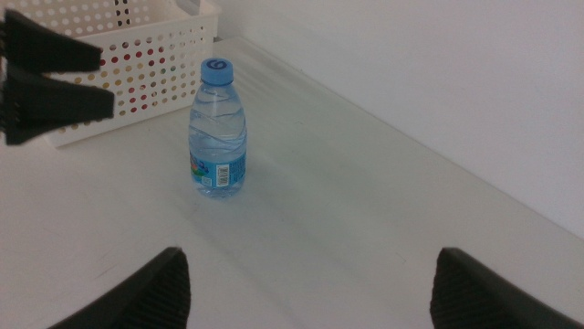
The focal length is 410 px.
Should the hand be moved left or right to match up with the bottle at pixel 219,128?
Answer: left
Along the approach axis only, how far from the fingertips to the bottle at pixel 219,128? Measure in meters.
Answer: 0.315
